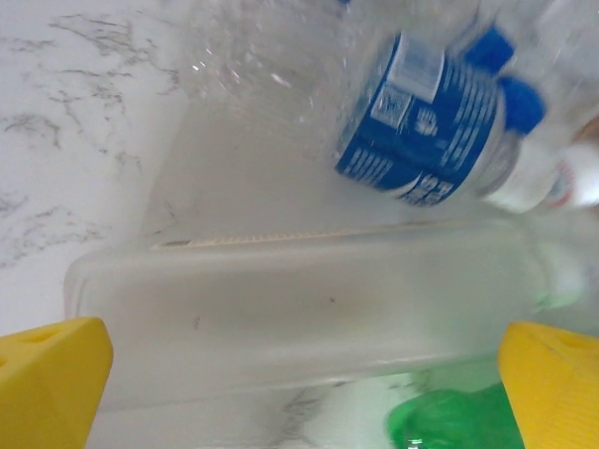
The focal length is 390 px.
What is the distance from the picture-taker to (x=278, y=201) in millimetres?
194

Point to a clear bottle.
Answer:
(313, 300)

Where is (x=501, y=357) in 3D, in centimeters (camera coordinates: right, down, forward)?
(5.0, 3.3, 9.6)

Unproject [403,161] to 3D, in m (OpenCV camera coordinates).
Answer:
(0.040, -0.024, 0.147)

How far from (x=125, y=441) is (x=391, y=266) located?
0.152m

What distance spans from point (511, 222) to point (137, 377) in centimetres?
20.5

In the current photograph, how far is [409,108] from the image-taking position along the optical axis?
13.8 centimetres

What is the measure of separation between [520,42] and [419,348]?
157mm

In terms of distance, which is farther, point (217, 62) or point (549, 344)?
point (217, 62)

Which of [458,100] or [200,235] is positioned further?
[200,235]

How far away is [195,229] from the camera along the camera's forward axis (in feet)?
0.619

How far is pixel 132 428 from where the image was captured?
0.593 ft

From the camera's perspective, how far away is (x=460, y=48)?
172 mm

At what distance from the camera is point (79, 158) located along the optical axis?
0.184m

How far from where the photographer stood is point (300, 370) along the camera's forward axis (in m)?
0.189

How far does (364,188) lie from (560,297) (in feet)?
0.410

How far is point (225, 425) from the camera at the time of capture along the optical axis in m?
0.186

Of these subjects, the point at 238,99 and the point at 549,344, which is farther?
the point at 238,99
